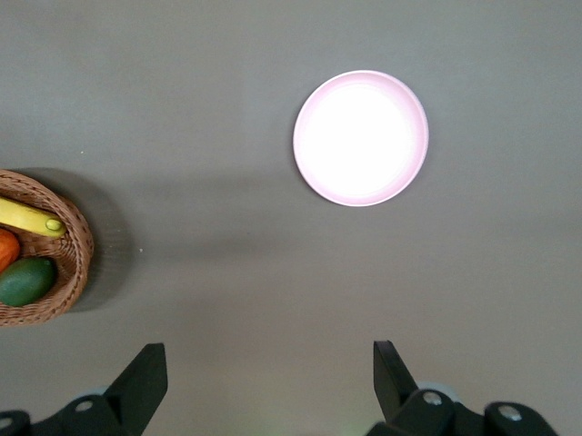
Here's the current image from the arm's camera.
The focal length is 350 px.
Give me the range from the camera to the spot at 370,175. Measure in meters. ~0.536 meters.
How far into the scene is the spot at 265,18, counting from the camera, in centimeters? ~49.8 centimeters.
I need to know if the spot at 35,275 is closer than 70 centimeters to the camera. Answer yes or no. Yes.
